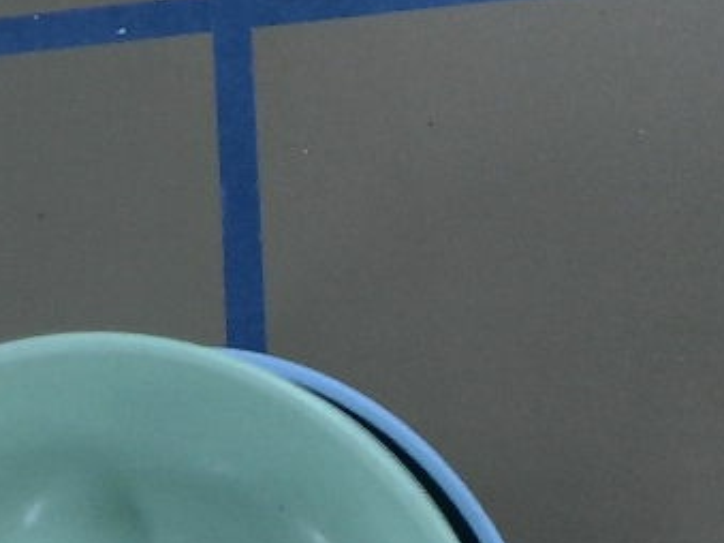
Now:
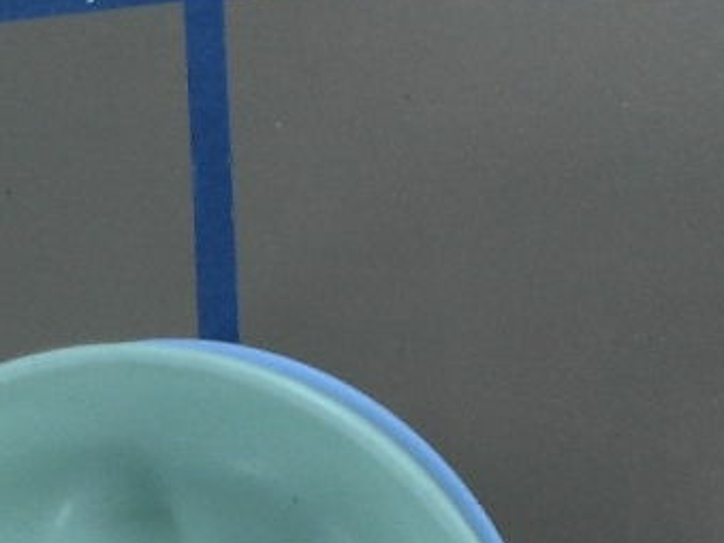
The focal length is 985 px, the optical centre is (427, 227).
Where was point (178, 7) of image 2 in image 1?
[207, 38]
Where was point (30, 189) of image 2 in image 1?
[62, 213]
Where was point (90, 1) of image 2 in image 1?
[122, 31]
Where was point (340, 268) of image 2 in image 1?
[365, 290]
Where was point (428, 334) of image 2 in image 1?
[450, 355]
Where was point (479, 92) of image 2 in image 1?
[499, 121]
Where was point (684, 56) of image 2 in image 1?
[697, 86]
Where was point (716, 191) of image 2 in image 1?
out of view
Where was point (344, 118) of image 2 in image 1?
[369, 145]
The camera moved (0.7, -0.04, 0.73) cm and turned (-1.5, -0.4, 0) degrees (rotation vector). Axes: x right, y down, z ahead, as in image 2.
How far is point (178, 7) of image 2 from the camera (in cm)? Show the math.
Same point in image 1: (207, 38)
Lens distortion: small
With the camera's turn undone = (207, 38) rotated by (1.5, 0.4, 0) degrees = (213, 11)
Shift in x = 213 - 178 = 35 px
Pixels from centre = 213 - 427 = -214 px
Depth = (focal length × move right - pixels from centre × move ahead) / shift = (985 × 0.7 - (-214) × 0.73) / 35 = (689.5 - (-156.22)) / 35 = 845.72 / 35 = 24.2 cm
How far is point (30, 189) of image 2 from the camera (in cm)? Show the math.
Same point in image 1: (62, 213)
Lens distortion: small
With the camera's turn undone = (62, 213) rotated by (1.5, 0.4, 0) degrees = (70, 187)
Shift in x = 70 - 30 = 40 px
Pixels from centre = 70 - 427 = -357 px
Depth = (focal length × move right - pixels from centre × move ahead) / shift = (985 × 0.7 - (-357) × 0.73) / 40 = (689.5 - (-260.61)) / 40 = 950.11 / 40 = 23.8 cm
